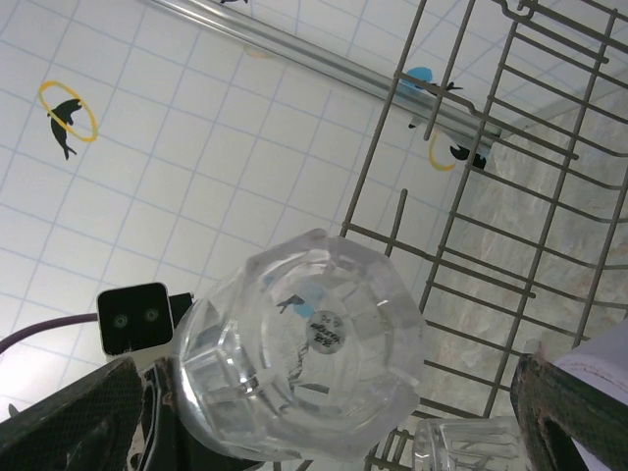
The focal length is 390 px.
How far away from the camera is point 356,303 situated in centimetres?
11.6

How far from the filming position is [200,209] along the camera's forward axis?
640 mm

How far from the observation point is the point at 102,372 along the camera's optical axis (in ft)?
0.268

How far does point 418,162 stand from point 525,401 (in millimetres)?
635

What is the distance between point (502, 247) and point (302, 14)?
0.437m

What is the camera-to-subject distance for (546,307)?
0.391m

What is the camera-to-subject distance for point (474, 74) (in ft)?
1.800

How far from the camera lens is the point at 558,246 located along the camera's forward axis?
40.4 cm

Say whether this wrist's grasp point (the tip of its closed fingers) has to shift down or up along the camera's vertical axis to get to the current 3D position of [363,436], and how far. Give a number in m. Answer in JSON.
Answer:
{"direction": "down", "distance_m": 0.019}

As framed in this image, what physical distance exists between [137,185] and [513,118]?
24.51 inches

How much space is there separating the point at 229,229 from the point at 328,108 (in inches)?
10.56

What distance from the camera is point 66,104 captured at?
0.610 m

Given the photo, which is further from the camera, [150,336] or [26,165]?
[26,165]

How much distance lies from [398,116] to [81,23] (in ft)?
1.785

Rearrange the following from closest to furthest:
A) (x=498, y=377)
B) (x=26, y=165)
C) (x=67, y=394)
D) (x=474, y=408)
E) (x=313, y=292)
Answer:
(x=67, y=394)
(x=313, y=292)
(x=498, y=377)
(x=474, y=408)
(x=26, y=165)

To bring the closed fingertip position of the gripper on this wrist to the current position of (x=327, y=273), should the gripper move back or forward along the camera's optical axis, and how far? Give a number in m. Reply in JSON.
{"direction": "forward", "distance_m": 0.022}

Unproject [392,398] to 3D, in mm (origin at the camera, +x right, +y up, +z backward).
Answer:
(21, -46, -108)

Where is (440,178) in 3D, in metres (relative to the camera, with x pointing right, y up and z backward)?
(0.220, 0.104, -0.691)

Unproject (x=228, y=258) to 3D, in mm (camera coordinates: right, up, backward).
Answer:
(-150, -38, -646)

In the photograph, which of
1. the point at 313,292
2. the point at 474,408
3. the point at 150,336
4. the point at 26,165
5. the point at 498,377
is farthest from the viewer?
the point at 26,165

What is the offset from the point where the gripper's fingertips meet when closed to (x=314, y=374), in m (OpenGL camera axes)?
(-0.003, -0.004, -0.012)

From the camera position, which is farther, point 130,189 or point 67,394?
point 130,189

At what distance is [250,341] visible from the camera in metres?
0.109

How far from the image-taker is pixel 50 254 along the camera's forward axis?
0.610m

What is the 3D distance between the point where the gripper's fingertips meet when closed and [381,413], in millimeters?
24

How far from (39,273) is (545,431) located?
72.2cm
